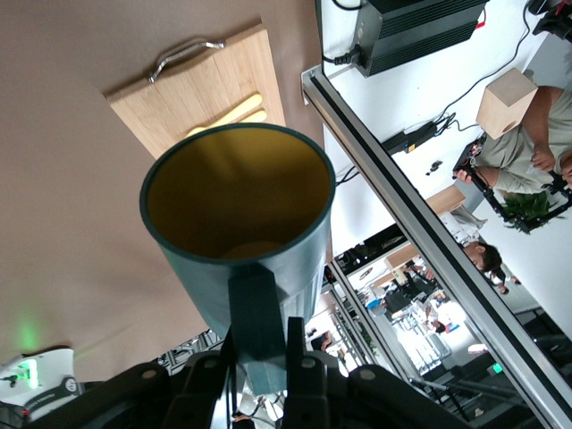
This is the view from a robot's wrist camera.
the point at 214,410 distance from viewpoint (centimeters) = 9.0
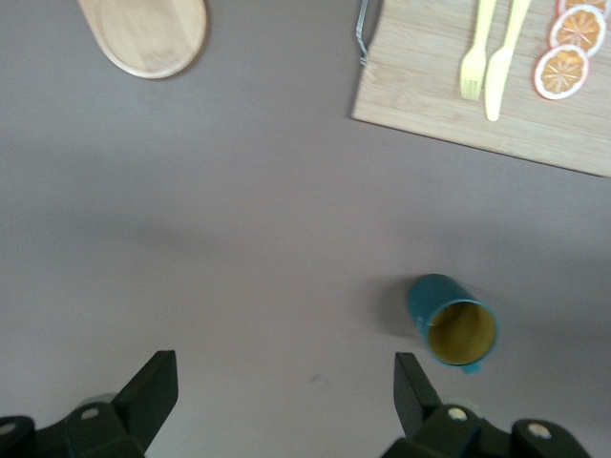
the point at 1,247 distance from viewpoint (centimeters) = 50.7
